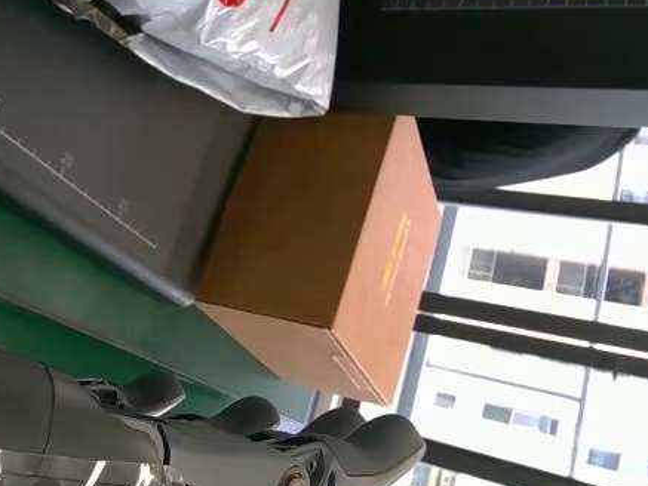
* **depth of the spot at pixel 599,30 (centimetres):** 38
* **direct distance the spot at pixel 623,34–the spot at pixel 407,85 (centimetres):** 12
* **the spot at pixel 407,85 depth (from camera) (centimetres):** 40
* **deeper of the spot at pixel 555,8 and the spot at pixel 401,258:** spot at pixel 401,258
